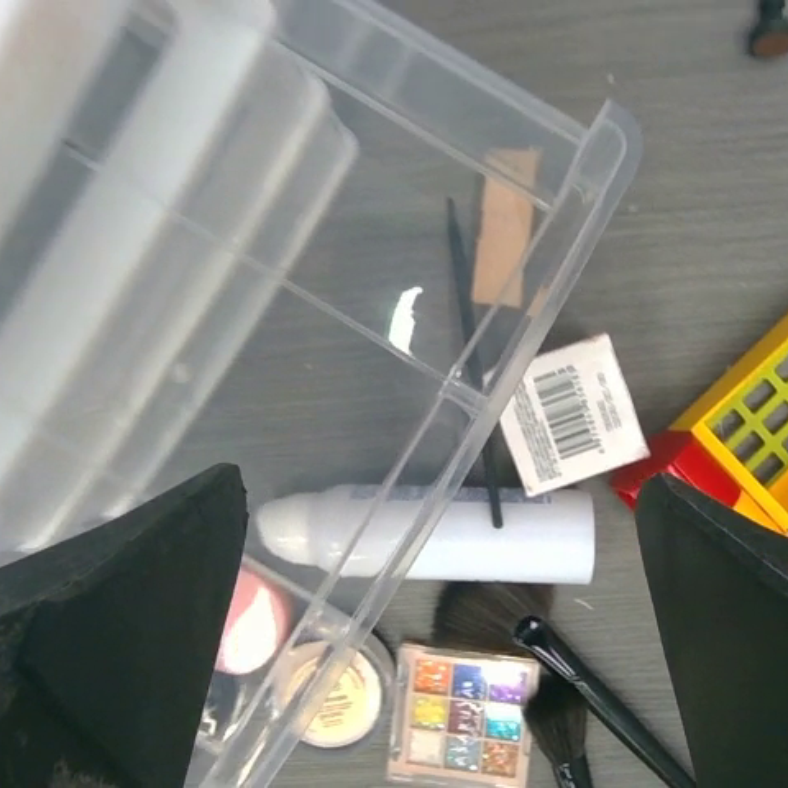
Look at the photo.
If you cropped rows off the bottom of the photo one at a time, which of the white bottle seen at (536, 550) or the nude palette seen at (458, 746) would disappear first?
the nude palette

If the gripper ignored the item closer to the image's top edge, which of the white bottle seen at (536, 550) or the nude palette would it pick?
the nude palette

